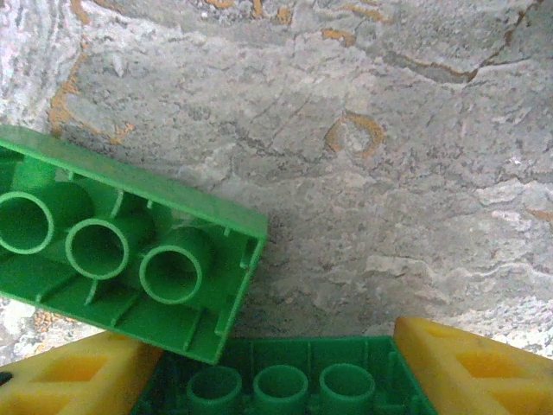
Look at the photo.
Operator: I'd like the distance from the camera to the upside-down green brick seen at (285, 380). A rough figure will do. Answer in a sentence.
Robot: From the viewpoint of this photo, the upside-down green brick seen at (285, 380) is 76 mm away.
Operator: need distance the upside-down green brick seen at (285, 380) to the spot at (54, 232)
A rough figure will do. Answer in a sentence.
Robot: The distance from the upside-down green brick seen at (285, 380) to the spot at (54, 232) is 60 mm.
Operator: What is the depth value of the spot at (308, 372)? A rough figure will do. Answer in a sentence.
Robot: The spot at (308, 372) has a depth from the camera of 85 mm.
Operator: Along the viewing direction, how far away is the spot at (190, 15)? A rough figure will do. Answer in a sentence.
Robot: The z-distance from the camera to the spot at (190, 15) is 81 mm.
